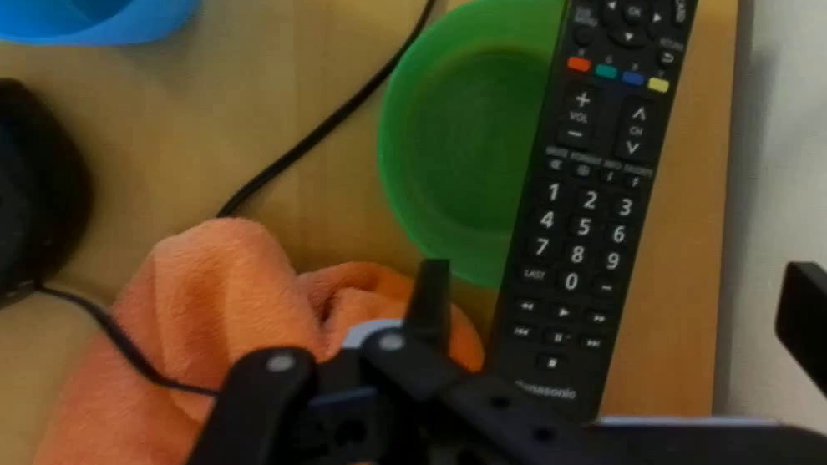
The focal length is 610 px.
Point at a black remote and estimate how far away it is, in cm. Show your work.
Location: (619, 135)
Edge pixels: (533, 141), (657, 170)
Apparent size = √((657 - 533)² + (170 - 141)²) = 127 px
True size ≈ 5.1 cm
Depth = focal length × true size / apparent size = 610 × 5.1 / 127 = 24.5 cm
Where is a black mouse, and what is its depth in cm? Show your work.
Location: (7, 192)
Edge pixels: (25, 88), (25, 295)
Apparent size = 295 - 88 = 207 px
True size ≈ 8.1 cm
Depth = focal length × true size / apparent size = 610 × 8.1 / 207 = 23.9 cm
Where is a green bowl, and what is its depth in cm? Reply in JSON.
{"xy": [479, 118], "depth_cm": 28.9}
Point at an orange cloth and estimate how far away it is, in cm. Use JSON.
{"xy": [211, 336], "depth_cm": 24.2}
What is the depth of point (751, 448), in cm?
9.0
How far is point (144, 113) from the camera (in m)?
0.258
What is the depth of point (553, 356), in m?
0.238
